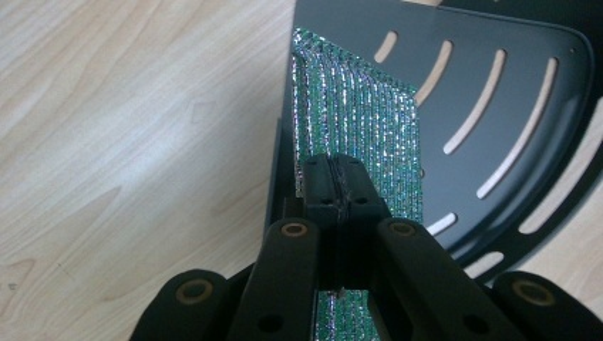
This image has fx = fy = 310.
the spot at <93, 98> to the dark rack located at <499, 78> dist - 0.282 m
distance between the spot at <588, 84> and the spot at <585, 189> - 0.089 m
distance from camera to the dark rack located at <499, 78> - 0.220 m
